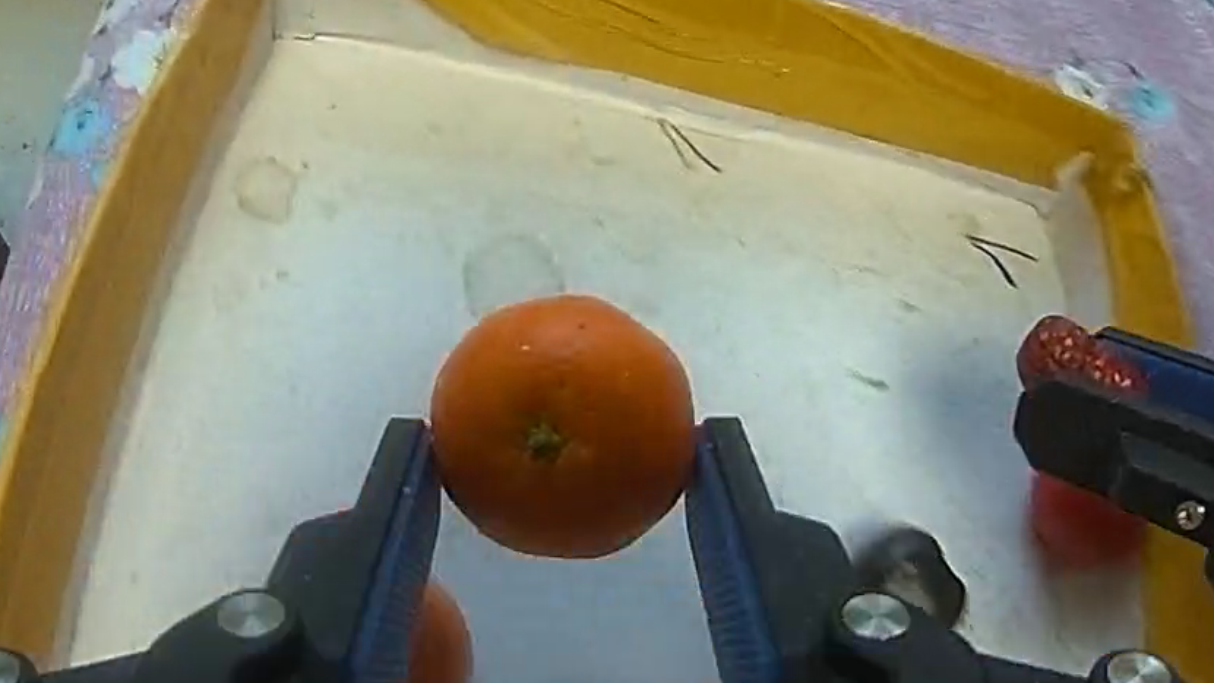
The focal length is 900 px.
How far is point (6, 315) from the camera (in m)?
0.17
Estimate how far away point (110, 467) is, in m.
0.15
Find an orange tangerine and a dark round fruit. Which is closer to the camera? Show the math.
Orange tangerine: at (563, 424), depth ≈ 10.6 cm
Dark round fruit: at (916, 571), depth ≈ 15.5 cm
Depths: 10.6 < 15.5
Answer: orange tangerine
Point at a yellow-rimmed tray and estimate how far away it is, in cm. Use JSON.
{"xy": [718, 28], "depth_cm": 20.6}
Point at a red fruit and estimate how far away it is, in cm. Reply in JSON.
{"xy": [1083, 519], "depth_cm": 16.7}
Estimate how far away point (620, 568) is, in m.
0.16
